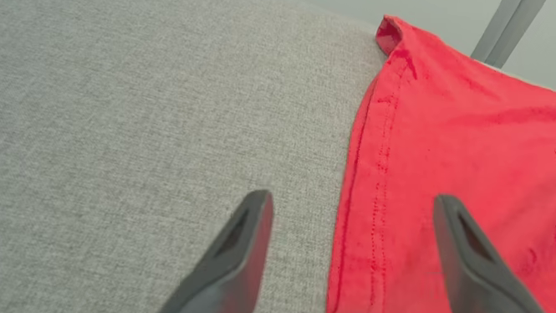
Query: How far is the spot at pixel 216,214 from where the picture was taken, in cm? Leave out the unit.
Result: 16.1
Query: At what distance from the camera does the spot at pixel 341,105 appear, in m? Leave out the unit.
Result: 0.232
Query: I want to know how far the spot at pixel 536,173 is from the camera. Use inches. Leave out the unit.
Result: 8.5
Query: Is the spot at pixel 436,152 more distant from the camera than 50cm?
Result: no
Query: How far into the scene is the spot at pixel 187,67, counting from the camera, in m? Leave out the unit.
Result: 0.227
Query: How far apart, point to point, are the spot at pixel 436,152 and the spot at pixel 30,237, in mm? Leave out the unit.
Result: 183
